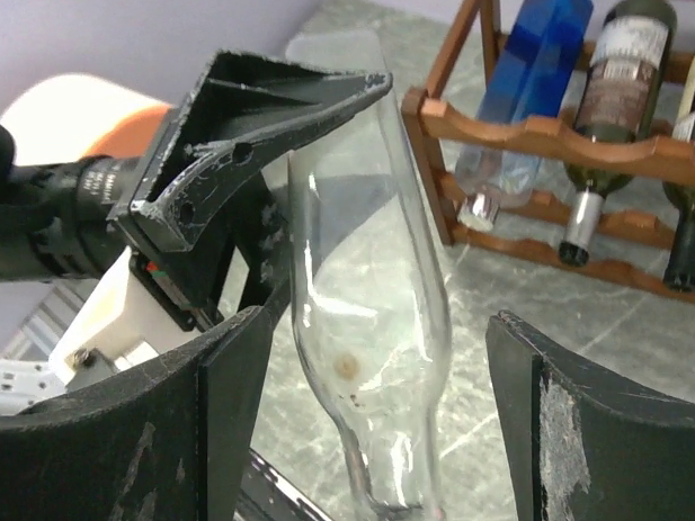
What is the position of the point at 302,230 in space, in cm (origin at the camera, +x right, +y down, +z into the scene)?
(-1.8, -1.3, 20.5)

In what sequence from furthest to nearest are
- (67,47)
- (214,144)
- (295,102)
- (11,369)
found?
(67,47) → (11,369) → (295,102) → (214,144)

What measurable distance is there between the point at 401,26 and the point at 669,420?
893mm

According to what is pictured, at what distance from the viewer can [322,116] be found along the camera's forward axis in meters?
0.206

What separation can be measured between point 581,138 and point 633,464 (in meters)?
0.378

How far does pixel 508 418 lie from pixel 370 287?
8.4 cm

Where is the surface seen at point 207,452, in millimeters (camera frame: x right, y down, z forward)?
(-29, 41, 107)

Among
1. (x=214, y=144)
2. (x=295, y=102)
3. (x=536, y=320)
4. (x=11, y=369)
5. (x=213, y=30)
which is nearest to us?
(x=214, y=144)

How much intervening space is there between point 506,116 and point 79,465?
0.466 metres

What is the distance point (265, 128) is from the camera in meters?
0.199

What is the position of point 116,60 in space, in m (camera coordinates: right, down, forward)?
(-0.329, -0.288, 0.732)

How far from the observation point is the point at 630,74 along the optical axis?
0.442 meters

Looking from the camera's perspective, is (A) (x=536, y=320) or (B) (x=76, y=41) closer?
(A) (x=536, y=320)

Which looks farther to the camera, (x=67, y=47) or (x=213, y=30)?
(x=213, y=30)

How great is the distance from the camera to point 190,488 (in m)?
0.099

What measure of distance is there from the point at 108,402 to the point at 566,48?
55.5cm

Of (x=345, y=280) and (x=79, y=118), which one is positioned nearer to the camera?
(x=345, y=280)

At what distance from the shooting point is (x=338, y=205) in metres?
0.207

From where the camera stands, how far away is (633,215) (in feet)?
1.413

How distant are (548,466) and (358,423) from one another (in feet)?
0.312

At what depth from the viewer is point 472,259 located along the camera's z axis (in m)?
0.624

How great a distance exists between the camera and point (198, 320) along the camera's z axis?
0.717 feet

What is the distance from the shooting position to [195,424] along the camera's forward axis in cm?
10.1
